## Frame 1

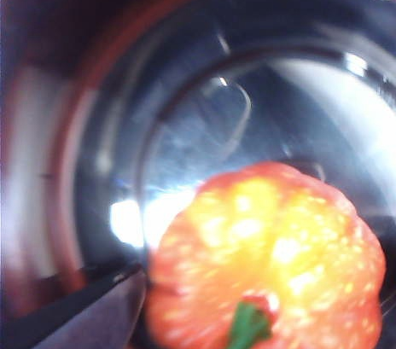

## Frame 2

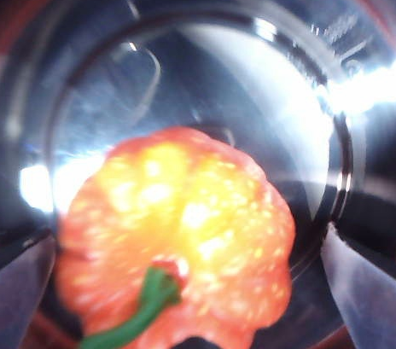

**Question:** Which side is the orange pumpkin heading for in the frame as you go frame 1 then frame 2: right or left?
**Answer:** left

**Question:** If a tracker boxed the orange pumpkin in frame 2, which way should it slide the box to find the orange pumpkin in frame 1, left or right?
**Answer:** right

